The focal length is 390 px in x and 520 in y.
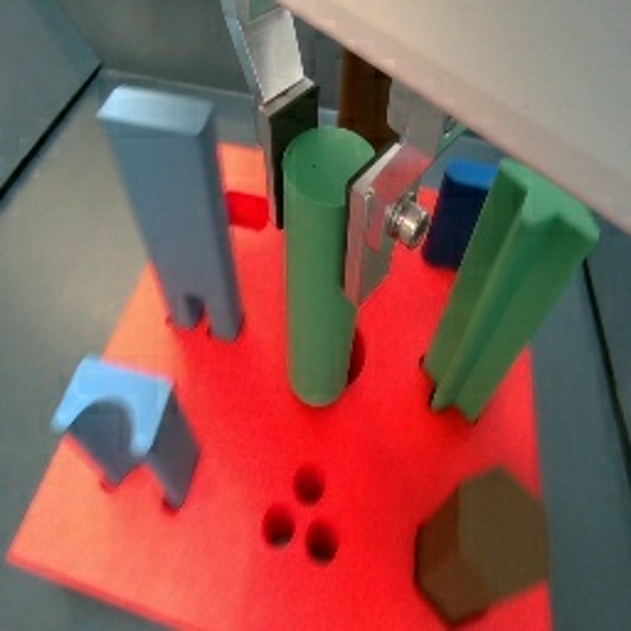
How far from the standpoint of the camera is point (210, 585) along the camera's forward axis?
162mm

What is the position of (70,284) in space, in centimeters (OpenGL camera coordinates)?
(-18.3, 1.8, -29.4)

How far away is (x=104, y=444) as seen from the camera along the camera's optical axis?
0.16 metres

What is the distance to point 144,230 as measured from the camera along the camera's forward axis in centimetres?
17.4

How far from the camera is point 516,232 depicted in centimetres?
12.4

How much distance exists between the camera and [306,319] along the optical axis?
0.17m

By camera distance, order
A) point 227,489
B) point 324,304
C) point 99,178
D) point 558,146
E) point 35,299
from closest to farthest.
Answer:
point 558,146 < point 324,304 < point 227,489 < point 35,299 < point 99,178

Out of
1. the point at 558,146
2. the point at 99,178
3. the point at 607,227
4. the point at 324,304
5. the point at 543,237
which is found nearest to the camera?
the point at 558,146

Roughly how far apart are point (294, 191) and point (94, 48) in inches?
16.37

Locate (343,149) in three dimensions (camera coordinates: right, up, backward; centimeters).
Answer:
(1.3, 4.6, -14.1)

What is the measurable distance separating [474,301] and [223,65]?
1.118ft

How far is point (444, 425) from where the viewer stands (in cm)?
19.7

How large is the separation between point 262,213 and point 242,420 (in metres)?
0.12

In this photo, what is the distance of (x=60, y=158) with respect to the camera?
14.13 inches

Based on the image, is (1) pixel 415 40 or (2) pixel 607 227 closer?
(1) pixel 415 40

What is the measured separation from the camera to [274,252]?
0.806 ft

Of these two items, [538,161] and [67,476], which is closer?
[538,161]

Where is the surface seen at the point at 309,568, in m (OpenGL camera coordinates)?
(0.000, -0.082, -0.166)

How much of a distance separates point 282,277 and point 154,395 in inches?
4.29

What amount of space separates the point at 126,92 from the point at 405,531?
0.591 ft

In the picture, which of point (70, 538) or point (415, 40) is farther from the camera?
point (70, 538)

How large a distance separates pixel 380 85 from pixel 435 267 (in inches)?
3.90

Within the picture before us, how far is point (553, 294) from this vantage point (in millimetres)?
133
